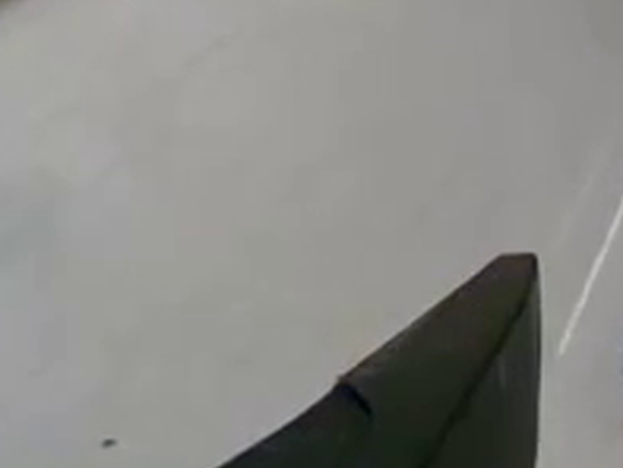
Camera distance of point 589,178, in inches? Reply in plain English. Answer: It's roughly 9.6 inches from the lens.
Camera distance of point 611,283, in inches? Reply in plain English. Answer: It's roughly 8.8 inches from the lens.
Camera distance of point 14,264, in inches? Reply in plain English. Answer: It's roughly 9.7 inches from the lens.
